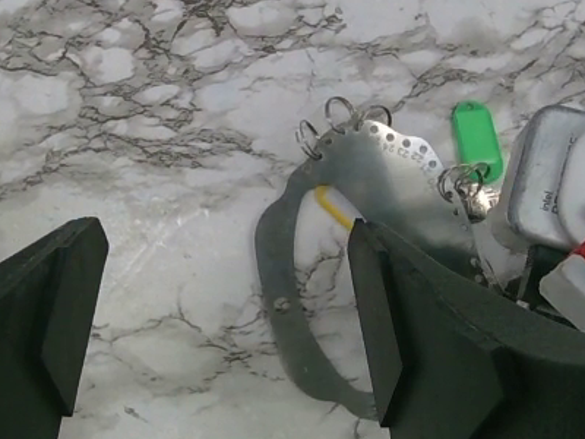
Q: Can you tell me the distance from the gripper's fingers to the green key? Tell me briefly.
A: 225 mm.
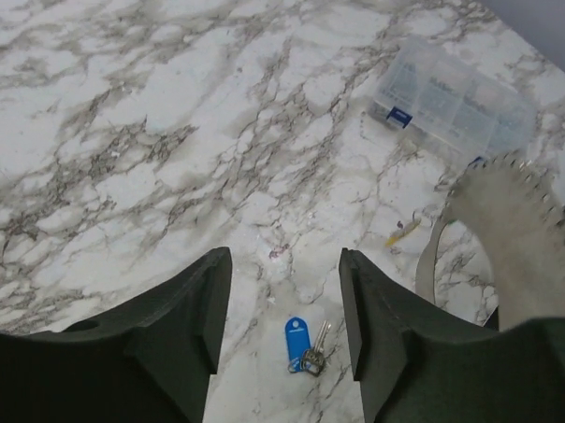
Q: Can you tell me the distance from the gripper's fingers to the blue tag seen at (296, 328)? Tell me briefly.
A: 222 mm.
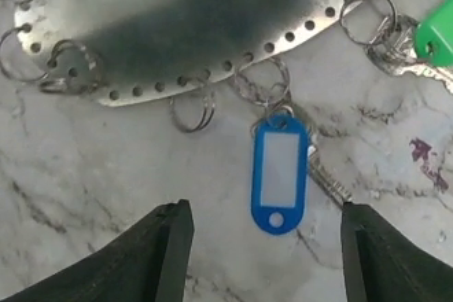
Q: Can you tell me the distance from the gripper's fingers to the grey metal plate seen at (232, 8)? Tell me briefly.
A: 110 mm.
